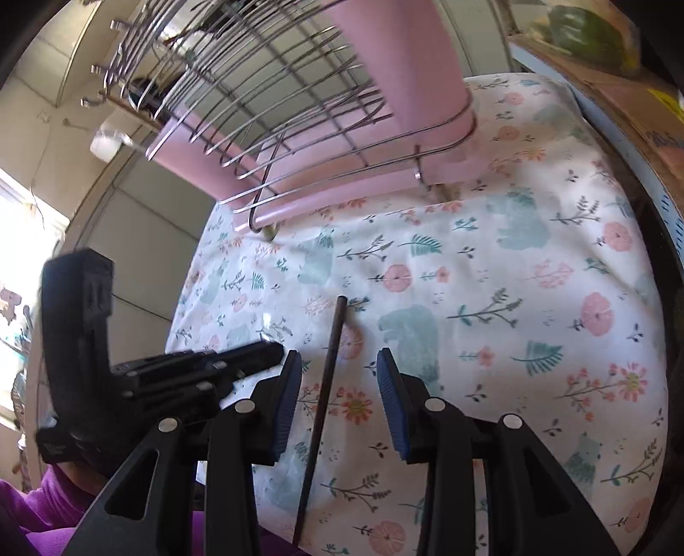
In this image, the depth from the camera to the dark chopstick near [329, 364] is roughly 17 centimetres.
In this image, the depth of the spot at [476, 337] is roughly 13 centimetres.
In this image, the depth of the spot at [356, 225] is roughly 21 centimetres.
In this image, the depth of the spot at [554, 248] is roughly 12 centimetres.
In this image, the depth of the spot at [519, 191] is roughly 15 centimetres.
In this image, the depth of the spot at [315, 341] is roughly 19 centimetres.
